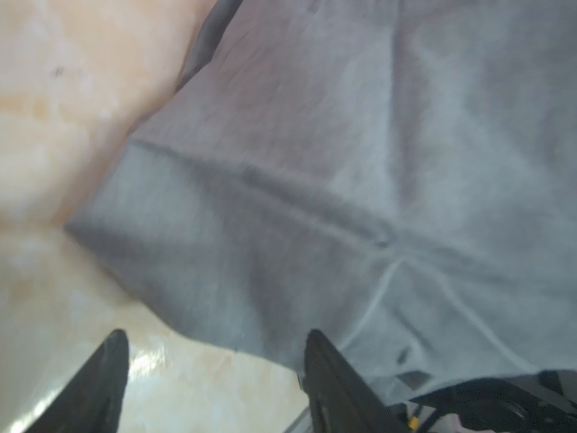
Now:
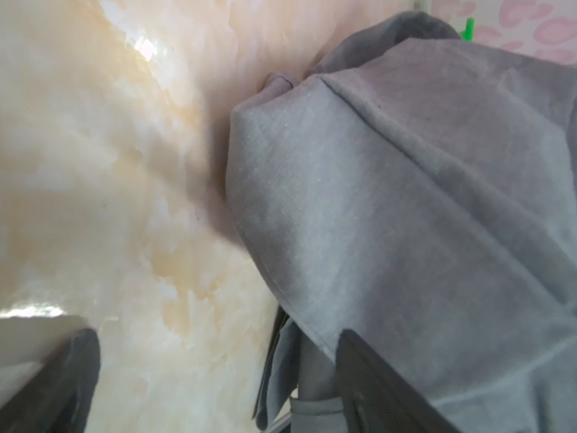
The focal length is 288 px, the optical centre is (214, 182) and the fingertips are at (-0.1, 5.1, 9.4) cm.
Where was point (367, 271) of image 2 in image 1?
[241, 274]
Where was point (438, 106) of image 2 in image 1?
[257, 83]
